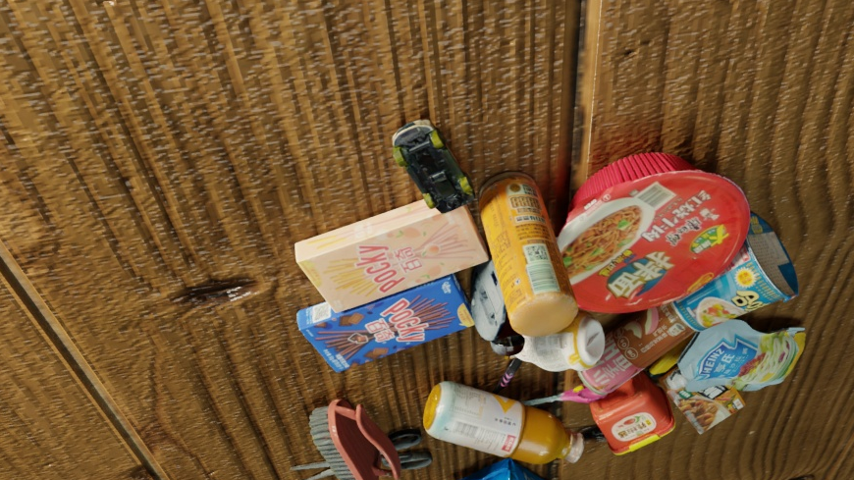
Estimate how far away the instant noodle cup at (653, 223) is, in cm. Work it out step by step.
Edges: (559, 232), (748, 232)
True size ≈ 17.7 cm
Size in pixels = 748 − 559 = 189 px
Focal length ≈ 900 px
Depth = focal length × true size ÷ size in pixels = 900 × 17.7 ÷ 189 = 84.3 cm
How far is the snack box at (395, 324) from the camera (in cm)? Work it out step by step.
Edges: (311, 344), (463, 292)
True size ≈ 16.1 cm
Size in pixels = √((463 − 311)² + (344 − 292)²) = 161 px
Depth = focal length × true size ÷ size in pixels = 900 × 16.1 ÷ 161 = 90.0 cm
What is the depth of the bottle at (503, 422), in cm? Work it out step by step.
Edges: (425, 404), (583, 450)
True size ≈ 19.2 cm
Size in pixels = √((583 − 425)² + (450 − 404)²) = 165 px
Depth = focal length × true size ÷ size in pixels = 900 × 19.2 ÷ 165 = 104.7 cm
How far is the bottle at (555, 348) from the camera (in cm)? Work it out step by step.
Edges: (514, 357), (599, 322)
True size ≈ 9.8 cm
Size in pixels = √((599 − 514)² + (357 − 322)²) = 92 px
Depth = focal length × true size ÷ size in pixels = 900 × 9.8 ÷ 92 = 95.9 cm
